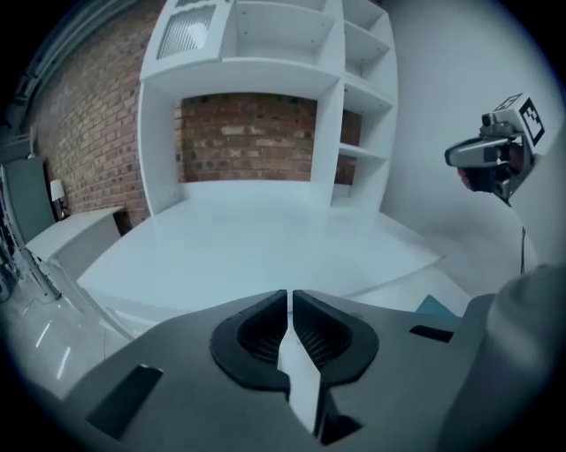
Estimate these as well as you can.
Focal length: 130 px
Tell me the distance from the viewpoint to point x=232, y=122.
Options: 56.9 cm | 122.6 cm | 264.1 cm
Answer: 56.9 cm
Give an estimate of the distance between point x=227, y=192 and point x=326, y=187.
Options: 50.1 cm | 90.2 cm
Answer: 50.1 cm
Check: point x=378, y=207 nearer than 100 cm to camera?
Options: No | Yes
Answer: Yes
